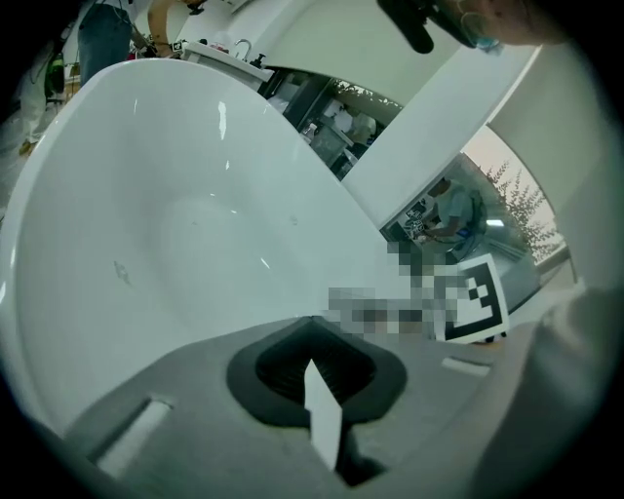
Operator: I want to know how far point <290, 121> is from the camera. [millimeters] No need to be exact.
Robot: roughly 868 millimetres
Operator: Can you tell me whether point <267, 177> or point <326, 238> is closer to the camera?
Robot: point <326, 238>
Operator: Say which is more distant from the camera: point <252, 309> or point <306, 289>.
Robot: point <306, 289>
